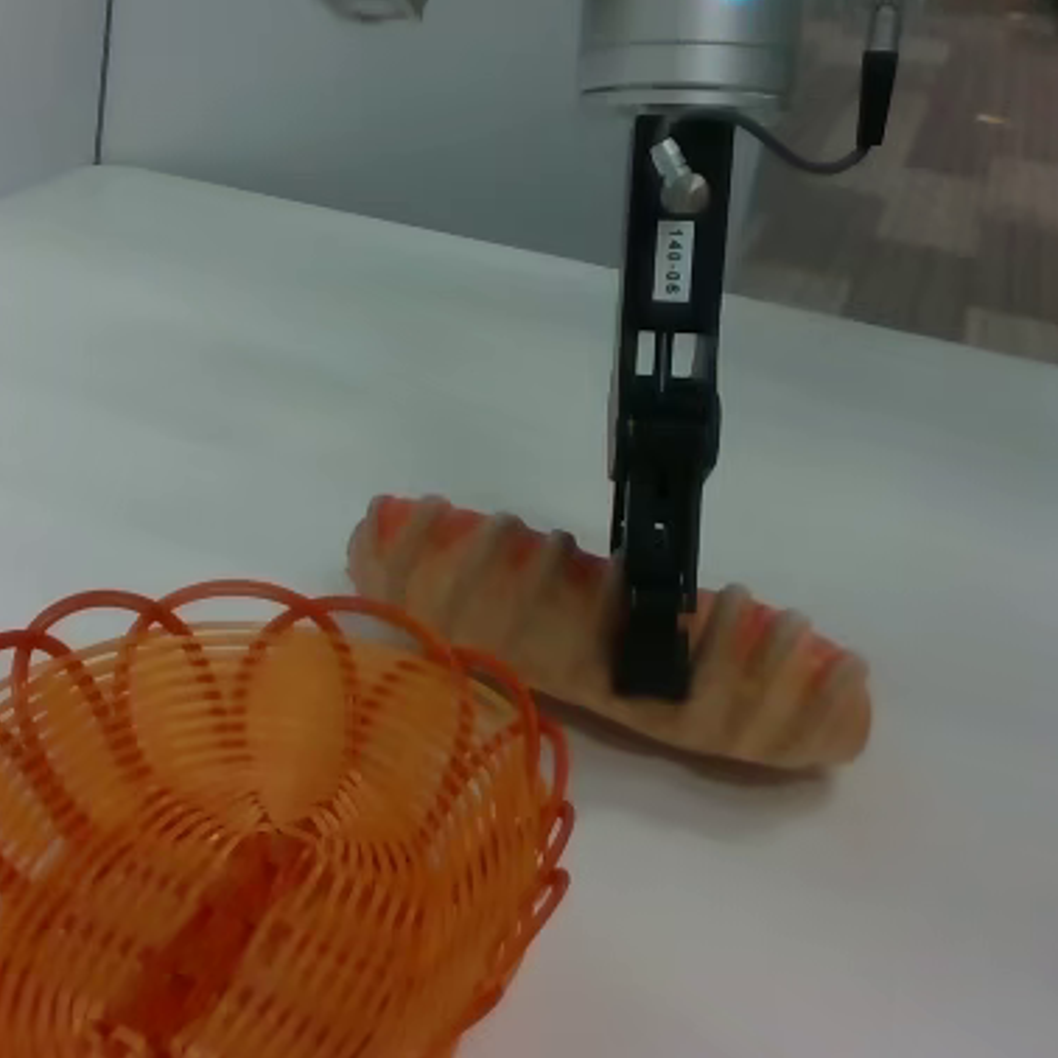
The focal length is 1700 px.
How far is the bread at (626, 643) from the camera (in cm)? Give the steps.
Physical size: about 13.4 cm
Opposite edges: (349, 557), (870, 720)
Size in the image = sqrt((870 - 349)^2 + (720 - 557)^2) = 546 px
Distance = focal length * physical size / size in the image = 1700 * 13.4 / 546 = 41.7 cm
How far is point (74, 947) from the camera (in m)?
0.320
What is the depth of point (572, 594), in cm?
42.3
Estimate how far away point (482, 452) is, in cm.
59.1
